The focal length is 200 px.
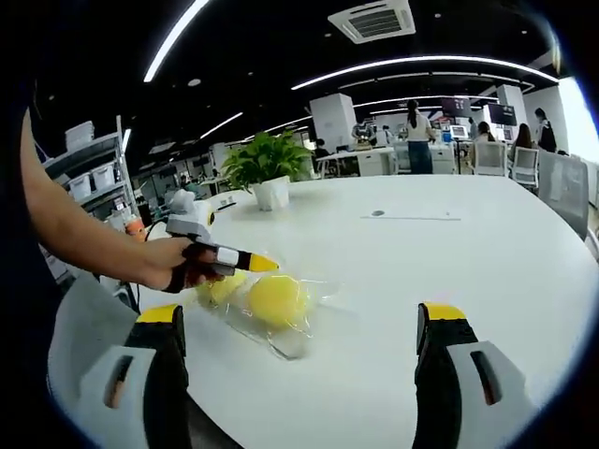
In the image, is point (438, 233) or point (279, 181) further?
point (279, 181)

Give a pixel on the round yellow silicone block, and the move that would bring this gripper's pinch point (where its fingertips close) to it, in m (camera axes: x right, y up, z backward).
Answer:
(277, 299), offset (-0.042, -0.048, -0.116)

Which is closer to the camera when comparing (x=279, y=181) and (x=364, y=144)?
(x=279, y=181)

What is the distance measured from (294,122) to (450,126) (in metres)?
4.383

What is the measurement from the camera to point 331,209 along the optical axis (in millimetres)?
677

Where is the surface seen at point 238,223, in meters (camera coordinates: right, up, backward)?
(-0.252, -0.007, -0.767)

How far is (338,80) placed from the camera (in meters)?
3.955

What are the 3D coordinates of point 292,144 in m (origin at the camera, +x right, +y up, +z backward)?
(-0.034, 0.311, -0.757)

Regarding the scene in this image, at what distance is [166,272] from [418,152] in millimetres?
2804

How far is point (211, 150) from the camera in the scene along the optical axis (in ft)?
18.637

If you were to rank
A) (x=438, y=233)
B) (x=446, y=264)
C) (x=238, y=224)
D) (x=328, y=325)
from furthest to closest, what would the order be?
(x=238, y=224)
(x=438, y=233)
(x=446, y=264)
(x=328, y=325)

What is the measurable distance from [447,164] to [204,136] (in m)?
6.306

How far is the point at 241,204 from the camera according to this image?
1.094 m

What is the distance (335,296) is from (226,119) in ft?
19.365

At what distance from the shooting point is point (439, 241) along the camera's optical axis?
0.338 meters

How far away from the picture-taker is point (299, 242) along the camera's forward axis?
0.493 metres

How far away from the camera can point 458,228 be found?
13.96 inches

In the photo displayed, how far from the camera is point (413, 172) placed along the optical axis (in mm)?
2344
